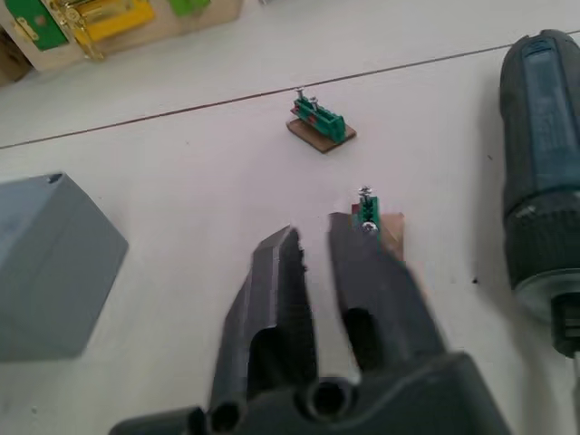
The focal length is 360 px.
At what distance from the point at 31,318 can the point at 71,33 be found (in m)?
0.399

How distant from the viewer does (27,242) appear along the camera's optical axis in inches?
5.48

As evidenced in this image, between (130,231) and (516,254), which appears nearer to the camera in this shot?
(516,254)

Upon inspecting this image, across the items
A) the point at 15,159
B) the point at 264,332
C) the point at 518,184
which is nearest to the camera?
the point at 264,332

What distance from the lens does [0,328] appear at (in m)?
0.136

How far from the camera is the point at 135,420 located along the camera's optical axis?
0.061 metres

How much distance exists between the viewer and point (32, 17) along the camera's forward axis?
400 millimetres

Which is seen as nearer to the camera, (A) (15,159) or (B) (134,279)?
(B) (134,279)

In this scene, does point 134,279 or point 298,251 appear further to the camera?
point 134,279

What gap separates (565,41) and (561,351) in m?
0.153

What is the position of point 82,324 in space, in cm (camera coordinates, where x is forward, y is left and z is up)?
(16.2, 9.6, -5.0)

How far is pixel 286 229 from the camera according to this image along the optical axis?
4.01 inches

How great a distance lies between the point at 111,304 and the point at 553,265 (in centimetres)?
18.4

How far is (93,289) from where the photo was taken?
16.9cm

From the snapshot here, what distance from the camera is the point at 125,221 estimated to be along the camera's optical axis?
0.205m

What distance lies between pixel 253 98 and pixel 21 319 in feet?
0.610

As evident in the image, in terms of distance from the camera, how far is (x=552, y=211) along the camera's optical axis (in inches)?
4.64

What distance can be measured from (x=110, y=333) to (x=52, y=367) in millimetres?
28

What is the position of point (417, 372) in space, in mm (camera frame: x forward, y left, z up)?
(50, -18, -22)

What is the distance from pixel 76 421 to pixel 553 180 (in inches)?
7.96

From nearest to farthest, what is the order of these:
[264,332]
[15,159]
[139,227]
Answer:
1. [264,332]
2. [139,227]
3. [15,159]

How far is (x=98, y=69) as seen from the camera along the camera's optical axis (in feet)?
1.301

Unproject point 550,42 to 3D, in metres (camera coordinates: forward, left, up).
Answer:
(0.173, -0.128, 0.086)
